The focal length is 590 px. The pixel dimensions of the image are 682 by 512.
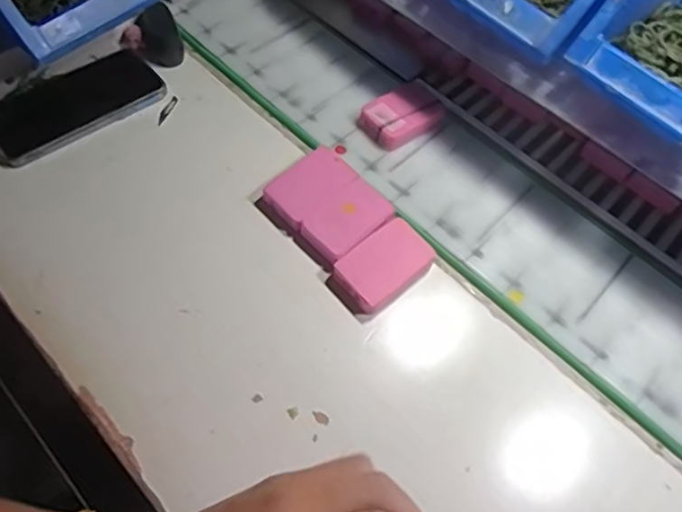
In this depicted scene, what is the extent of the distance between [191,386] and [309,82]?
0.961 ft

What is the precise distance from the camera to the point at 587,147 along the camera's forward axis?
531 millimetres

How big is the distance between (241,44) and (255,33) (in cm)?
2.2

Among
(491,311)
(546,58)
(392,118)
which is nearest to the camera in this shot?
(546,58)

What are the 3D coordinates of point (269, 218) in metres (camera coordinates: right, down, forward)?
(-0.058, -0.032, 0.477)

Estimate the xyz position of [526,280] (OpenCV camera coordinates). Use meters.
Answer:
(0.144, 0.018, 0.458)

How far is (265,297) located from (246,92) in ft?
0.666

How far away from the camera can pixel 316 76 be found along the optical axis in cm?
54.6

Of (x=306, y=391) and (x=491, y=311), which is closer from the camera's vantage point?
(x=306, y=391)

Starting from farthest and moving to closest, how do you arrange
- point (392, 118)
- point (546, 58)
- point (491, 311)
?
point (392, 118), point (491, 311), point (546, 58)

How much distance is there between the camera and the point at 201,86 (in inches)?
20.95

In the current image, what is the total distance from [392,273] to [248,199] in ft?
0.445

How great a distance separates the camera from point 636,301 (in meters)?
0.454

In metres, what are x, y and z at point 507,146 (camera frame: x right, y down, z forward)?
(0.153, -0.101, 0.529)

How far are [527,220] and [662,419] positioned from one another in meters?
0.170

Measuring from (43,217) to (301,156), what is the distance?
21.0 centimetres

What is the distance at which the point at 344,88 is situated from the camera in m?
0.542

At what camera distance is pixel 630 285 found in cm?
46.0

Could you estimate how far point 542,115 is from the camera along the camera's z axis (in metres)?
0.548

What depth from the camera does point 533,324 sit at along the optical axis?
445 millimetres

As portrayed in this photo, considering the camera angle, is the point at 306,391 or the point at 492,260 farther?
the point at 492,260

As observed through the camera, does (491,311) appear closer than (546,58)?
No

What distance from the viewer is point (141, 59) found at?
550mm
